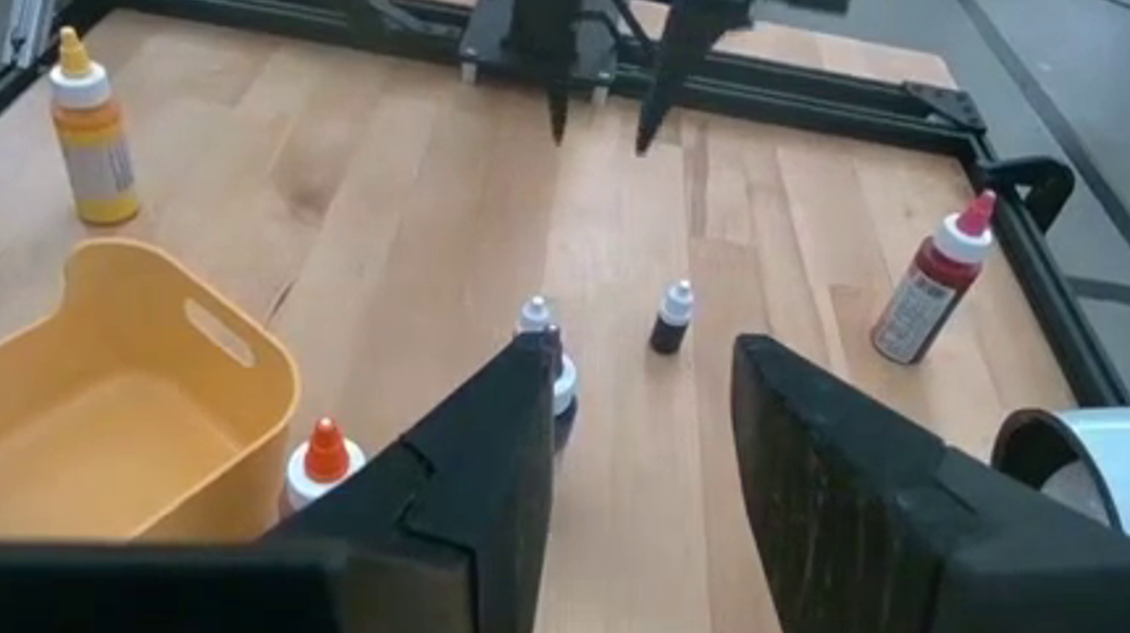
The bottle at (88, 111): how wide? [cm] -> Approx. 3.3 cm
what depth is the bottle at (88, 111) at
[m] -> Approx. 0.456 m
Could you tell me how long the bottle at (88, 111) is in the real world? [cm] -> Approx. 11.2 cm
